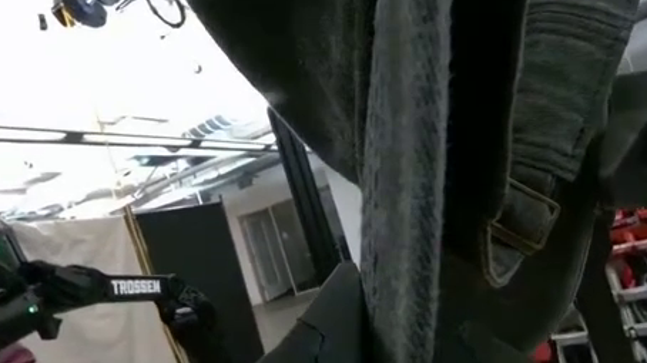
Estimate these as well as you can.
Operator: Looking at this photo, what's the depth of the surface at 66,242 (m)?
Robot: roughly 2.3m
Operator: What's the camera depth reading for the surface at 144,111 (m)?
Robot: roughly 3.5m
Operator: How far is the surface at 66,242 located from the surface at 39,2 (m)?
Robot: roughly 1.5m
Operator: What depth would a depth sensor at the camera report for the surface at 103,83 (m)?
Robot: roughly 3.2m
